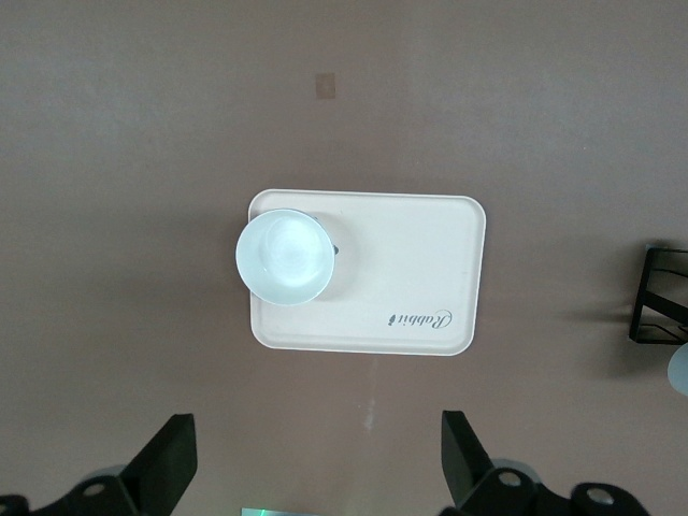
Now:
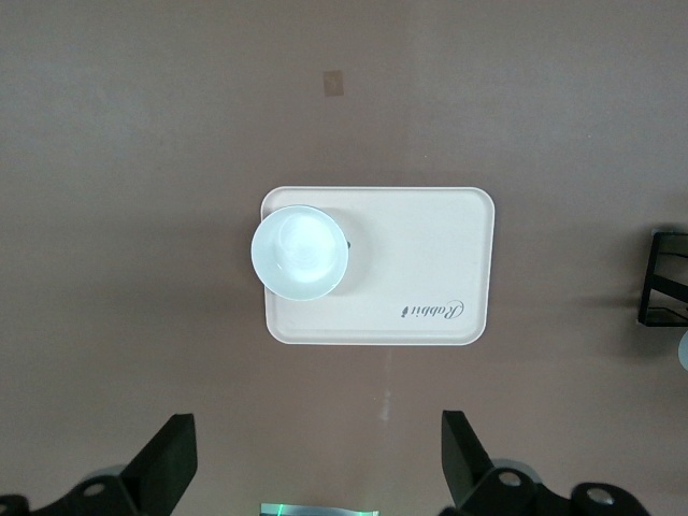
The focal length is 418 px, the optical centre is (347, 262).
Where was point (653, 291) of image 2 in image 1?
[644, 308]
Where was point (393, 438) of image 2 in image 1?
[377, 446]
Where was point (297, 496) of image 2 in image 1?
[278, 502]
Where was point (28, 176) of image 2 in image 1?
[14, 170]
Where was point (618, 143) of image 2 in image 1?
[614, 156]
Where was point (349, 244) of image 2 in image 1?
[337, 250]
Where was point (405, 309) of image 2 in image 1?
[392, 317]
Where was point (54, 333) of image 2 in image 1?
[37, 329]
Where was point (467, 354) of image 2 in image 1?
[453, 364]
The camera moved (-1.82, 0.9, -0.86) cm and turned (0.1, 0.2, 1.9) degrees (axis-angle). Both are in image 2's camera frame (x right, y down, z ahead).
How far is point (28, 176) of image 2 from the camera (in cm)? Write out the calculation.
Match in image 1: (14, 170)
Lens distortion: small
With the camera's turn undone = (14, 170) rotated by (-0.1, -0.2, -1.9) degrees = (9, 182)
Parallax in x = 9 - 28 = -19 px
Pixels from centre = 9 - 347 = -338 px
Depth = (focal length * move right - pixels from centre * move ahead) / parallax = (418 * (-1.82) - (-338) * (-0.86)) / (-19) = (-760.76 - 290.68) / (-19) = -1051.44 / (-19) = 55.3 cm
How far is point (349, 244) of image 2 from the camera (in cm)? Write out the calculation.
Match in image 1: (337, 250)
Lens distortion: small
With the camera's turn undone = (337, 250) rotated by (-0.1, -0.2, -1.9) degrees = (335, 251)
Parallax in x = 335 - 349 = -14 px
Pixels from centre = 335 - 347 = -12 px
Depth = (focal length * move right - pixels from centre * move ahead) / parallax = (418 * (-1.82) - (-12) * (-0.86)) / (-14) = (-760.76 - 10.32) / (-14) = -771.08 / (-14) = 55.1 cm
